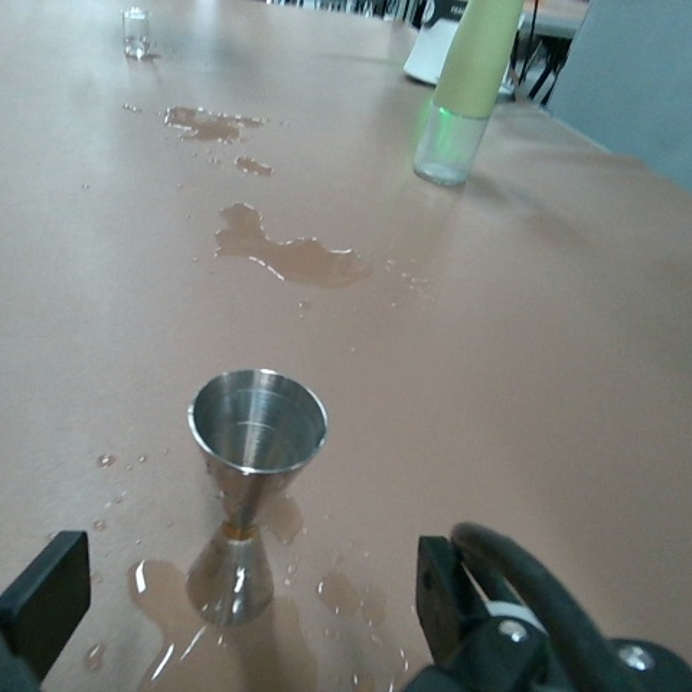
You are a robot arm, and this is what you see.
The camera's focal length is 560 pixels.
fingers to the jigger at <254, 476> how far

approx 1.1in

